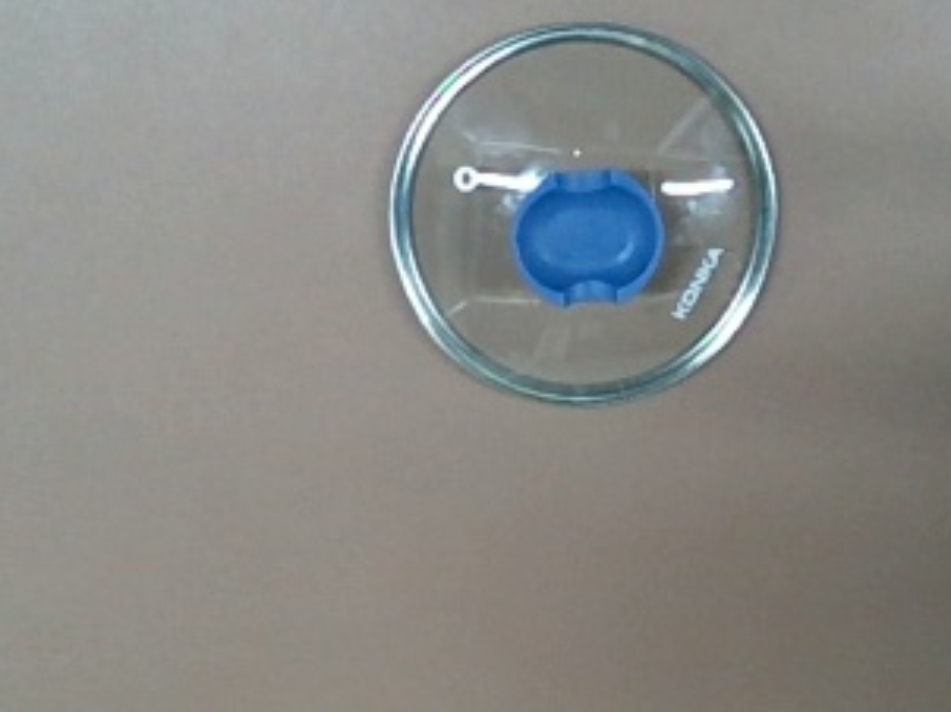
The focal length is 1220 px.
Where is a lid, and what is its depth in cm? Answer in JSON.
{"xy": [584, 187], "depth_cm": 49.5}
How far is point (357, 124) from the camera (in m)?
0.545
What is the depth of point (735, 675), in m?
0.613
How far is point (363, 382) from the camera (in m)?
0.577
